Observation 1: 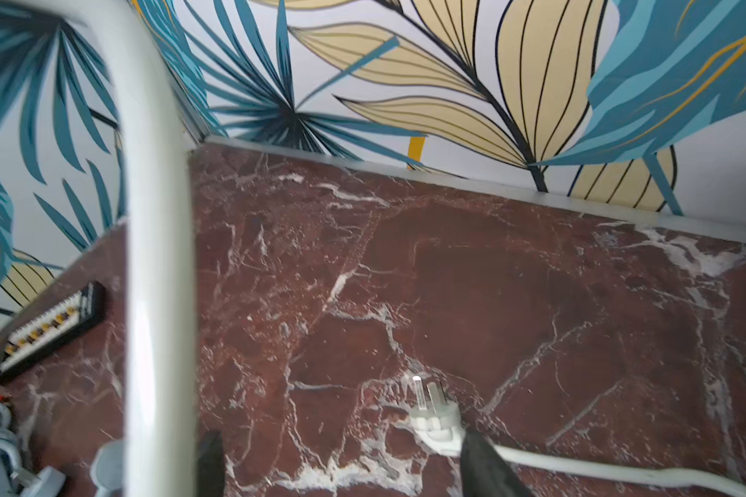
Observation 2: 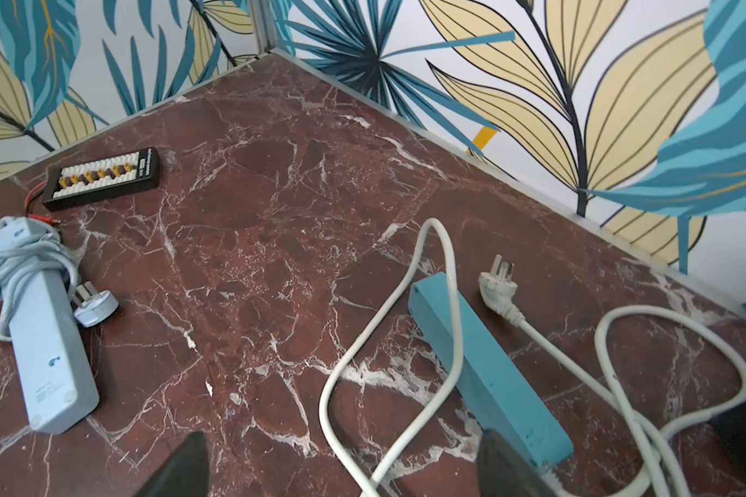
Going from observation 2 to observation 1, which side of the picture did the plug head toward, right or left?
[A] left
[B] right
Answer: [B] right
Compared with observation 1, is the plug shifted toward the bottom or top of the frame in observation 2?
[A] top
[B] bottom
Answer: [A] top
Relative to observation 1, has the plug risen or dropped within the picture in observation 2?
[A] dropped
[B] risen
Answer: [B] risen
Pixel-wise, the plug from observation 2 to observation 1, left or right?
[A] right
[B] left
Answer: [A] right
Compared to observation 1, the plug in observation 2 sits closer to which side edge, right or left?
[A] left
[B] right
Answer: [A] left
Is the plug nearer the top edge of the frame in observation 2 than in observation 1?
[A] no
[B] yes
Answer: [B] yes
